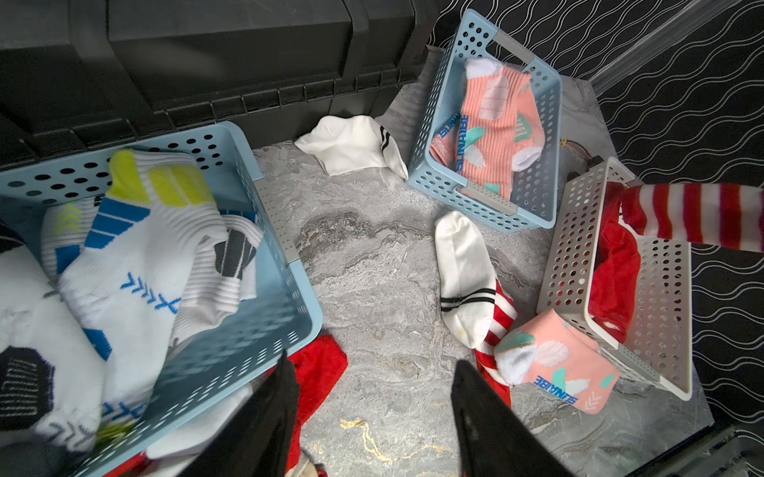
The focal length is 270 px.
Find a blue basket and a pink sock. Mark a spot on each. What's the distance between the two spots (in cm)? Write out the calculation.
Blue basket: pixel (229, 353), depth ≈ 27.1 cm
Pink sock: pixel (497, 83), depth ≈ 39.4 cm
Offset in the image plane ≈ 45.7 cm
Depth offset = 39.4 - 27.1 = 12.3 cm
Total distance = √(offset in the image plane² + depth offset²) = √(45.7² + 12.3²) = 47.3 cm
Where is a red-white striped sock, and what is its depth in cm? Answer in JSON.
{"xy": [505, 313], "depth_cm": 35.5}
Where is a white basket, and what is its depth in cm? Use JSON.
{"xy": [669, 328], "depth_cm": 42.2}
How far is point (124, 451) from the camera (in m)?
0.173
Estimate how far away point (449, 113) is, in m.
0.464
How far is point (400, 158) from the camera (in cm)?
35.1
